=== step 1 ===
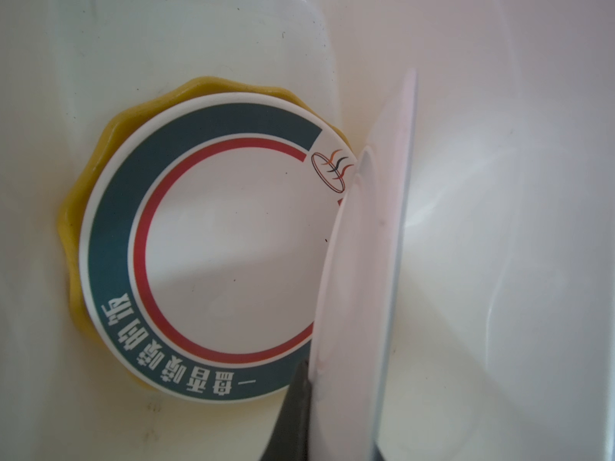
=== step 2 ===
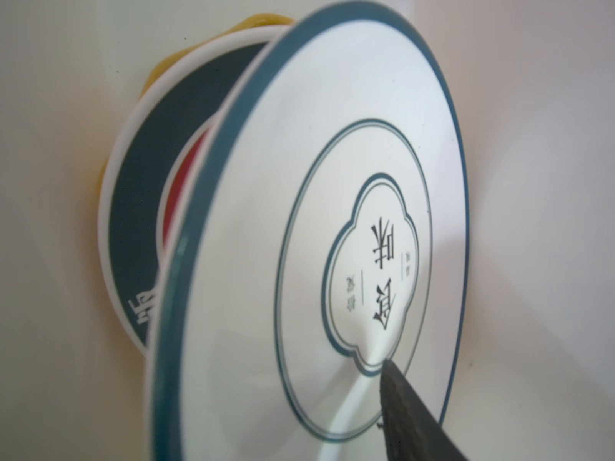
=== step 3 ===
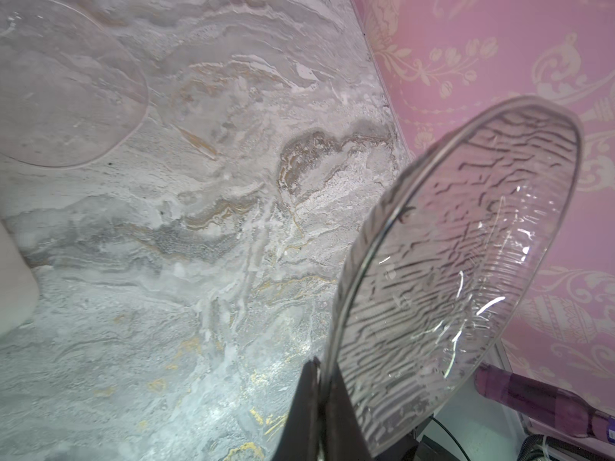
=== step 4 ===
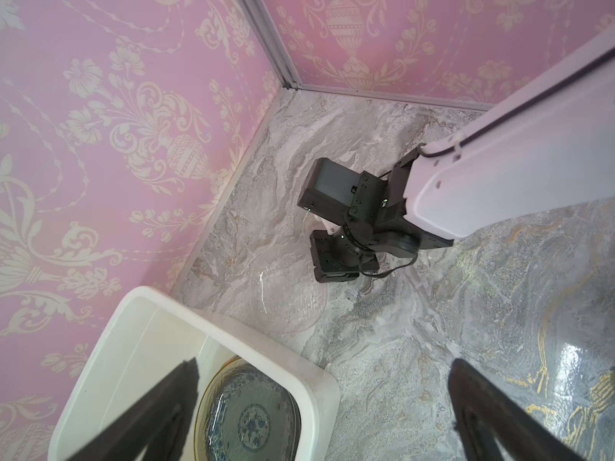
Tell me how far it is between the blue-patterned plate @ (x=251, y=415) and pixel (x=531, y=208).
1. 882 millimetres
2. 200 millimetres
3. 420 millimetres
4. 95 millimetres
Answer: 3
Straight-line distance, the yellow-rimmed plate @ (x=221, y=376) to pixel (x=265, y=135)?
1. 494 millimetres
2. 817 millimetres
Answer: 1
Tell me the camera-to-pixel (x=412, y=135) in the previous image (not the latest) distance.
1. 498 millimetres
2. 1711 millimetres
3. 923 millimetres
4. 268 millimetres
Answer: 1
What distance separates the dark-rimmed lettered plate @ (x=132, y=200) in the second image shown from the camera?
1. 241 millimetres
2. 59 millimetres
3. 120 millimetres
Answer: 3
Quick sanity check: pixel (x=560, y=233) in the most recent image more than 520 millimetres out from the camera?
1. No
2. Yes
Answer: 1
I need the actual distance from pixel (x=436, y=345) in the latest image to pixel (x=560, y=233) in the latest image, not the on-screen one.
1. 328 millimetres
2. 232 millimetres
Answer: 2
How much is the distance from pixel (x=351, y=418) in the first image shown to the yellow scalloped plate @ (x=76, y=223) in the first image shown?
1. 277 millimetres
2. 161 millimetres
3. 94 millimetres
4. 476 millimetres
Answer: 2
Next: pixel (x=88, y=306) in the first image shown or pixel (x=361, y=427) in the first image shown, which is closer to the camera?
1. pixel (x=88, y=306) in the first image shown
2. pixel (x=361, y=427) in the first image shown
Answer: 2
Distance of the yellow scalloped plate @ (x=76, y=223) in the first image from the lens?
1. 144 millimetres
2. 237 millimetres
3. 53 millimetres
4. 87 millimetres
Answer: 1
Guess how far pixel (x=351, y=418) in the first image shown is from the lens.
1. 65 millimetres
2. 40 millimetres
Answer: 1
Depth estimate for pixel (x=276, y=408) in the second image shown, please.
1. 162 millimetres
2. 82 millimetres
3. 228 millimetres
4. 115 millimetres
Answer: 2
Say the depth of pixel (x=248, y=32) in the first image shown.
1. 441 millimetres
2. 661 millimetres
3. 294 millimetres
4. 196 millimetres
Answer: 4
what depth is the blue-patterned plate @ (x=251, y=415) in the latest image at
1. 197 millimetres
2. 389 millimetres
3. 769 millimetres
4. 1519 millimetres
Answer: 2
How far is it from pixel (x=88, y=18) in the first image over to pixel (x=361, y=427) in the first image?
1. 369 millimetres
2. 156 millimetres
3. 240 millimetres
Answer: 3
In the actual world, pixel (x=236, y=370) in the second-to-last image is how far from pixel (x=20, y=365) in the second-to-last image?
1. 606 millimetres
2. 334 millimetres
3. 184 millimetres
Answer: 3
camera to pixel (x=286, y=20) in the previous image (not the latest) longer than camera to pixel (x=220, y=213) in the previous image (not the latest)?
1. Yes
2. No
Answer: 1
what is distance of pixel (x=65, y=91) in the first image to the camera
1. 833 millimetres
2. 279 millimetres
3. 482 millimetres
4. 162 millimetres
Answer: 4
